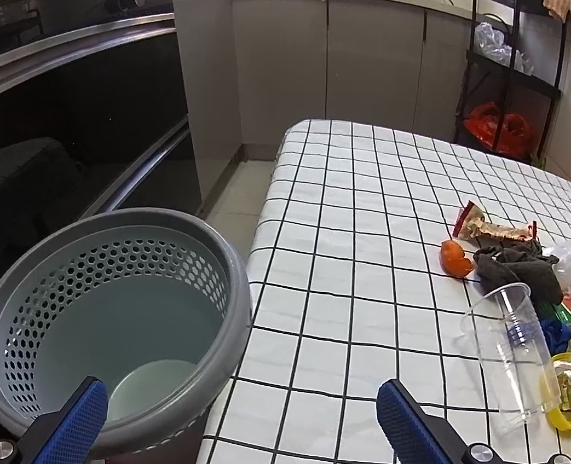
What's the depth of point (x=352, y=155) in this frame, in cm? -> About 52.0 cm
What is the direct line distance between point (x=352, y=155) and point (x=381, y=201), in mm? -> About 139 mm
